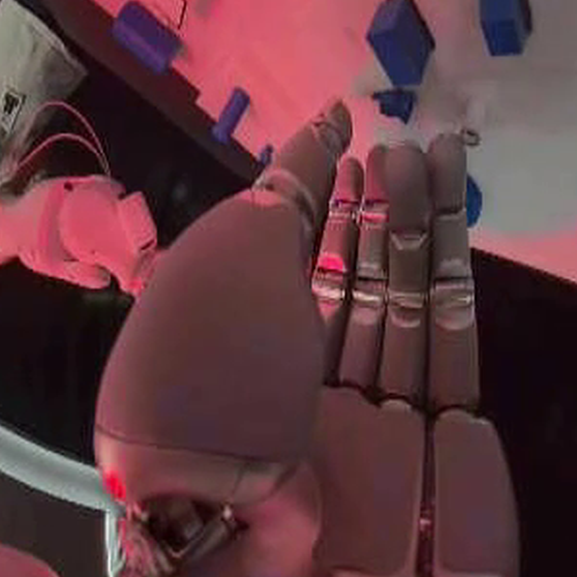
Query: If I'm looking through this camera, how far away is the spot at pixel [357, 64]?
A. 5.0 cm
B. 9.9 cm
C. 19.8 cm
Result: B. 9.9 cm
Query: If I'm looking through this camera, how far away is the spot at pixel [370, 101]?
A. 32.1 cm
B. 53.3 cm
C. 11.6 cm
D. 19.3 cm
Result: C. 11.6 cm
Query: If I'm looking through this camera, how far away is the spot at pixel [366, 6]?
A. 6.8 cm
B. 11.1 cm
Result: A. 6.8 cm
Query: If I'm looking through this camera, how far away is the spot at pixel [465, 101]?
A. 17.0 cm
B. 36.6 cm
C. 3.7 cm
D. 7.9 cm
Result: D. 7.9 cm
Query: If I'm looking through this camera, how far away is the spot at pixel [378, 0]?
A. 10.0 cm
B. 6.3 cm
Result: B. 6.3 cm
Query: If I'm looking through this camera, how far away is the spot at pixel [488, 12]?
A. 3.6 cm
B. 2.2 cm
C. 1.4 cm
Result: A. 3.6 cm
